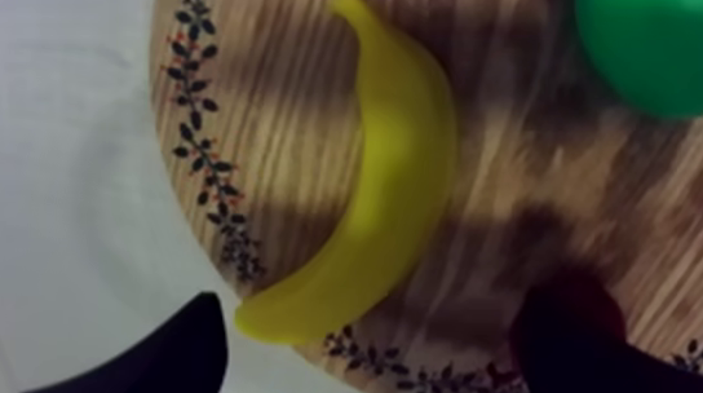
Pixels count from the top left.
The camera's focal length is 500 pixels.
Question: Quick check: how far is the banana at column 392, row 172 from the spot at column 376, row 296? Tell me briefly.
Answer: Just about 5.1cm.

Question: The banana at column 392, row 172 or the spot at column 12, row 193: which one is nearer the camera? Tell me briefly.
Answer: The banana at column 392, row 172.

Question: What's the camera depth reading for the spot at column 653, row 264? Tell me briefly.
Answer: The camera is 19.6cm from the spot at column 653, row 264.

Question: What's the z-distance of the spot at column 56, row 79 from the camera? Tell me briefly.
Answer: 23.7cm from the camera.

